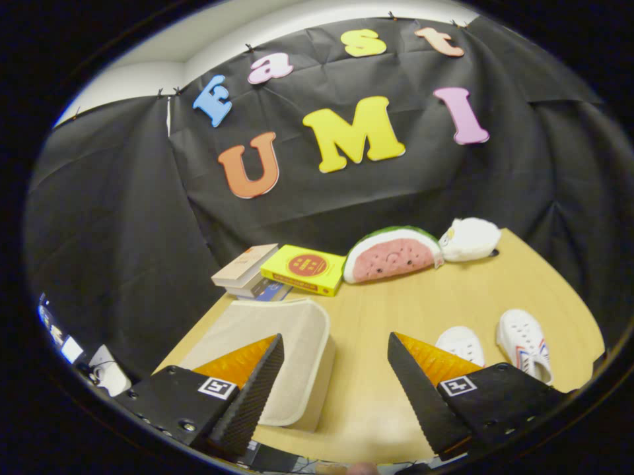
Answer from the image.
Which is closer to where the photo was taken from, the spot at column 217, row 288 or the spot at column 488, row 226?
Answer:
spot at column 488, row 226
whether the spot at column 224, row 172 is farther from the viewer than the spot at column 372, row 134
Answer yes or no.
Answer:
Yes.
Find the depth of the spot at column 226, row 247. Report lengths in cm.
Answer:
116.6
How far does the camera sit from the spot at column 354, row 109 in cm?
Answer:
73.0
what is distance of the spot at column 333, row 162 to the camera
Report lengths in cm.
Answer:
84.7
